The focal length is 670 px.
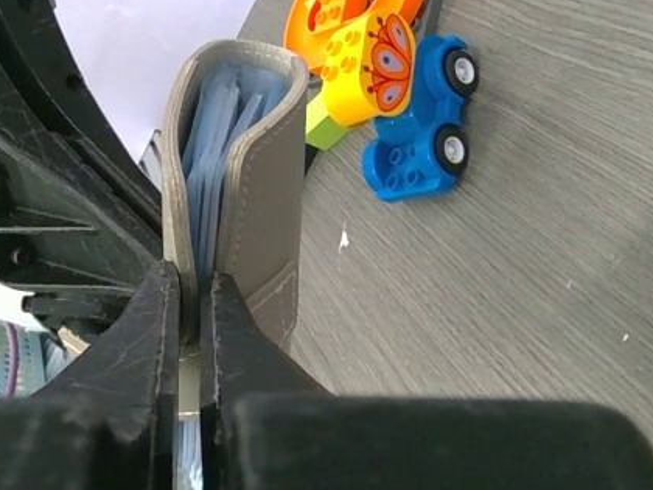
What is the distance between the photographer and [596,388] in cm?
30.7

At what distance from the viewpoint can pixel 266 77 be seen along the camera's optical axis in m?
0.15

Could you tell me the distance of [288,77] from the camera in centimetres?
14.7

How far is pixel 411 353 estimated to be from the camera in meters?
0.39

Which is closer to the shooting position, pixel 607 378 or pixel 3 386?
pixel 607 378

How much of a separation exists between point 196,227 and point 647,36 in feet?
0.89

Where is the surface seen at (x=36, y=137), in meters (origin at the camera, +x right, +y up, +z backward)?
(-0.093, 0.034, -0.203)

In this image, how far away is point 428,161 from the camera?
0.38 meters

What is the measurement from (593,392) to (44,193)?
0.24 m

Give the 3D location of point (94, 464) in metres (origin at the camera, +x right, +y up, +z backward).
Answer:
(-0.013, -0.013, -0.038)

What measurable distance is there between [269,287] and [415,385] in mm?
241

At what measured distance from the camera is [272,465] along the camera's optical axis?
0.03 meters

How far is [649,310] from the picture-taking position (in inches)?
11.77

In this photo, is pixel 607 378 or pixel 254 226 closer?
pixel 254 226

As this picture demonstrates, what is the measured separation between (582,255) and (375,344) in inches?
5.30

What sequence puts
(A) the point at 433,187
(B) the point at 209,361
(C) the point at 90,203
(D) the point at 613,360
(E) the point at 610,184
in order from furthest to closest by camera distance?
(A) the point at 433,187
(E) the point at 610,184
(D) the point at 613,360
(C) the point at 90,203
(B) the point at 209,361

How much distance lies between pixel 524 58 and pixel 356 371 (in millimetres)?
203

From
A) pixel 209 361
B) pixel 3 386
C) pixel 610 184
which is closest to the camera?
pixel 209 361

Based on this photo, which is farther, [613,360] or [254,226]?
[613,360]

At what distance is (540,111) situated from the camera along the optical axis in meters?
0.36

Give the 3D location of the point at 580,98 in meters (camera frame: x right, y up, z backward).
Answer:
(0.121, 0.072, -0.347)

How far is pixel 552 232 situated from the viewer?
0.34 meters

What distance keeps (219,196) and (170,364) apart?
5.3 centimetres
